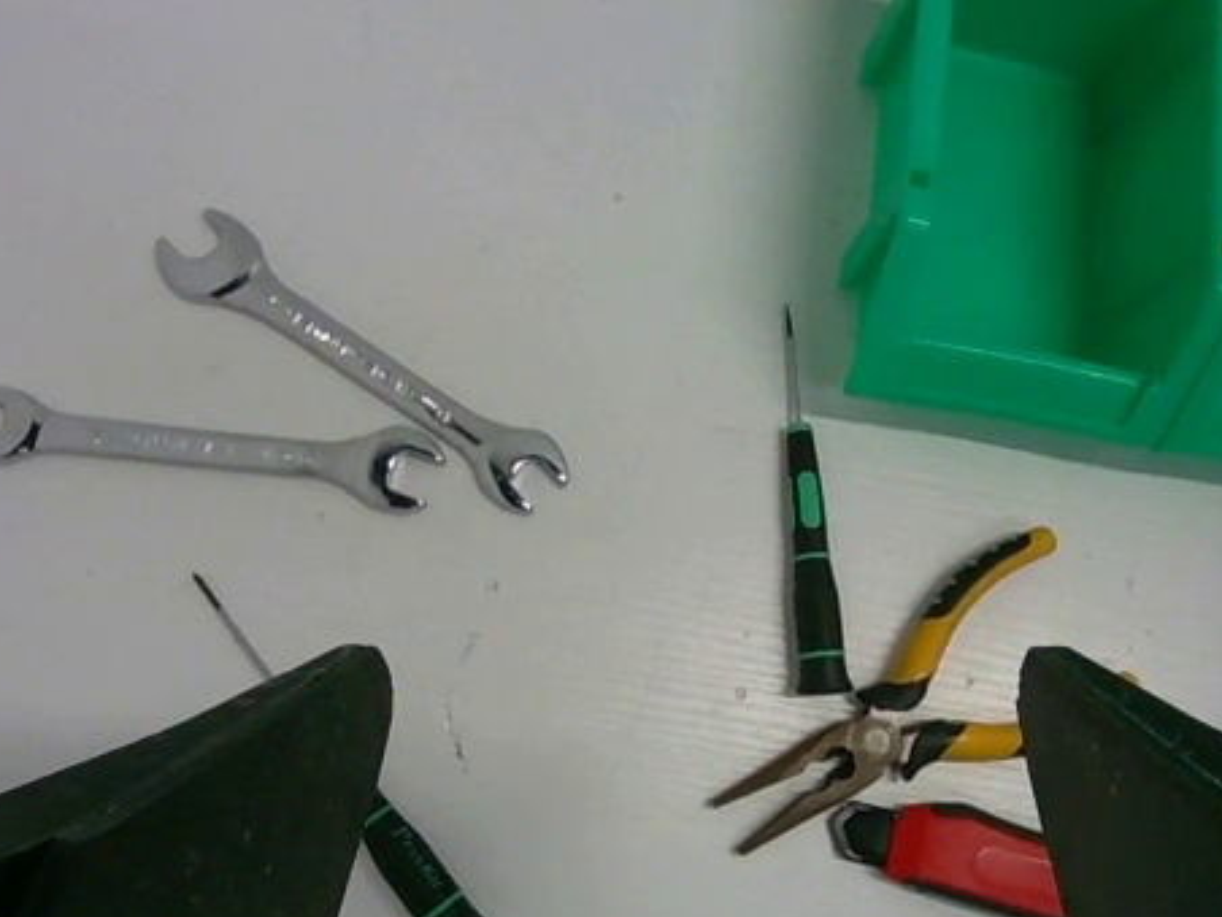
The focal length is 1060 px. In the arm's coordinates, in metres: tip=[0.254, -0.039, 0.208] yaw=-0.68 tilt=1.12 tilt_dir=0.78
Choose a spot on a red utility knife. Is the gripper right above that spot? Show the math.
Red utility knife: pixel (971, 861)
Spot straight below the gripper: (595, 744)
Offset right in the picture ≈ 0.125 m
Offset up in the picture ≈ -0.039 m
Picture right, in the arm's axes = (cos(yaw), sin(yaw)) = (cos(-0.68), sin(-0.68)) = (0.778, -0.629)
Picture up, in the arm's axes = (-sin(yaw), cos(yaw)) = (0.629, 0.778)
Move = offset right × picture right + offset up × picture up = 0.125 × (0.778, -0.629) + (-0.039) × (0.629, 0.778) = (0.073, -0.109) m
Goal = tip + move = (0.254, -0.039) + (0.073, -0.109) = (0.327, -0.148) m
Distance to move = √(0.073² + (-0.109)²) = 0.131 m
Lined up (within 0.02 m)? 0.131 ≥ 0.02, so no
